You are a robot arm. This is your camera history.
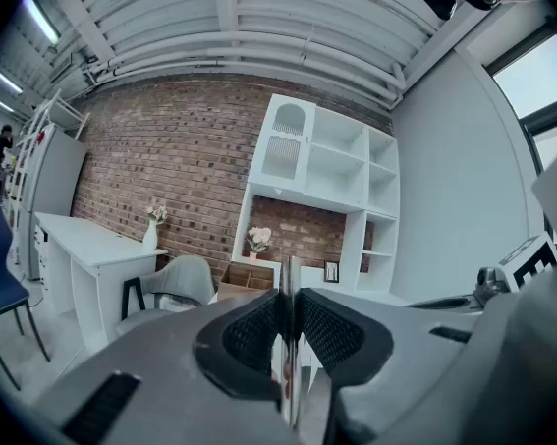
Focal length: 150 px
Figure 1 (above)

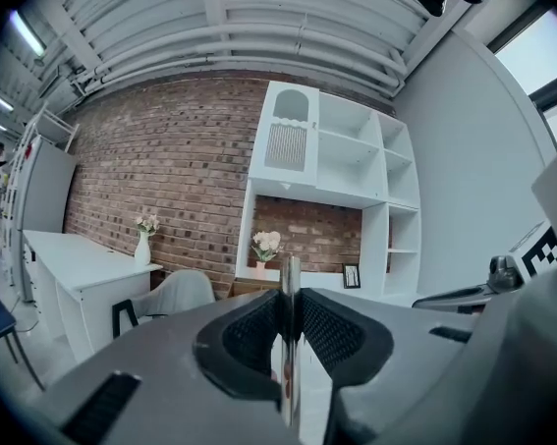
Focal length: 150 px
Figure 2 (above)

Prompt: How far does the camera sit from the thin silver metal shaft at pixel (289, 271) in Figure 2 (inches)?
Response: 3.9 in

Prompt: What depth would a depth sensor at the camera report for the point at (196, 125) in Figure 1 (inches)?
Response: 41.6 in

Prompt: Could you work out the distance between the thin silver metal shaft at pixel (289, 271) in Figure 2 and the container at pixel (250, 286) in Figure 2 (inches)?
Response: 15.7 in

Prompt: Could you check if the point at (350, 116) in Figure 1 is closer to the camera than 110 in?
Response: yes

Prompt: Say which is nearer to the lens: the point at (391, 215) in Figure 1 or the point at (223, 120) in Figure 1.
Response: the point at (391, 215) in Figure 1

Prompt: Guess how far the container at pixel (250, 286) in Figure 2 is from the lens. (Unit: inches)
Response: 17.6 in

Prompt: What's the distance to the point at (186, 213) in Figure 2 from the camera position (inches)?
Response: 35.1 in

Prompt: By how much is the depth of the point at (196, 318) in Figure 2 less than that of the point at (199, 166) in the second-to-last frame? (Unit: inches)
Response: 38.8 in

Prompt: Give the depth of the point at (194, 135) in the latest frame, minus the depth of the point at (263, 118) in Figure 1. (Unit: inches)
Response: -6.7 in

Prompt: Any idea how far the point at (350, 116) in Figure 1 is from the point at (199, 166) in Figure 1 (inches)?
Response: 58.7 in

